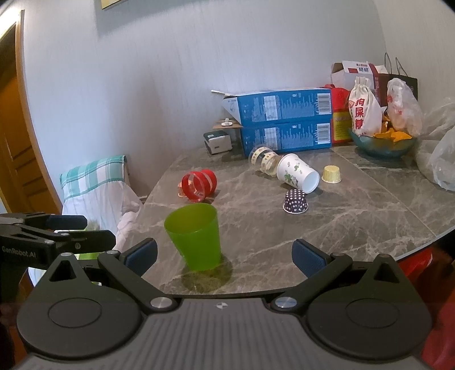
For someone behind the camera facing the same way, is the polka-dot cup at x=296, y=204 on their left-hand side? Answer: no
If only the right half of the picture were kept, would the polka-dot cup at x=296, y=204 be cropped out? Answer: no
